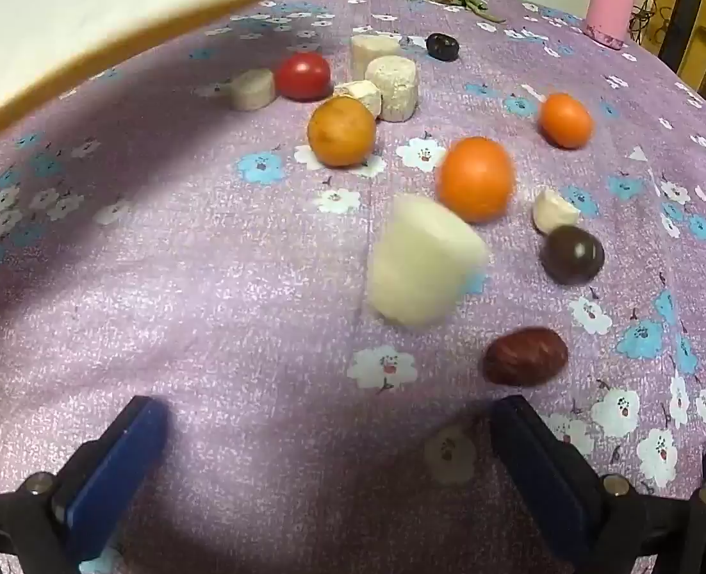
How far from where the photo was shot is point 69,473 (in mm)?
62

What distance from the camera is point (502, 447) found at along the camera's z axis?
9.9cm

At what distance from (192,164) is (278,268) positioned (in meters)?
0.082

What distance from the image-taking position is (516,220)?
0.532 ft

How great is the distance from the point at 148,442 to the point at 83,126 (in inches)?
8.83

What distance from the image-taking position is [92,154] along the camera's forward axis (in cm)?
18.2

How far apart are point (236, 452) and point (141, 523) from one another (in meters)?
0.037

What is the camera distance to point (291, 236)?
15.0cm

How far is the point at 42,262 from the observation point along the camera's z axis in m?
0.136

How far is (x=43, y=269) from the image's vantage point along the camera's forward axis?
0.134 metres

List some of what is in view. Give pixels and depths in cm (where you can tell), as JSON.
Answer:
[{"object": "dark plum", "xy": [571, 254], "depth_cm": 13.2}, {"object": "red date", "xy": [525, 356], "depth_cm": 11.0}, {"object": "red tomato", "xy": [304, 75], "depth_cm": 20.2}, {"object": "blurred white chunk", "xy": [422, 264]}, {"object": "purple floral tablecloth", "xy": [218, 292], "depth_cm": 13.3}]

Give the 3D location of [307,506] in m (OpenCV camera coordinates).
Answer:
(-0.011, 0.060, 0.095)

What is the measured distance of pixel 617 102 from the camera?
0.887 ft

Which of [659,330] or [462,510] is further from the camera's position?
[659,330]

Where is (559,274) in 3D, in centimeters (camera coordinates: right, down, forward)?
(7.9, -0.5, 13.6)

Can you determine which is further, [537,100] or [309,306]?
[537,100]

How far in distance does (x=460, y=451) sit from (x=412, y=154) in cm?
13.7
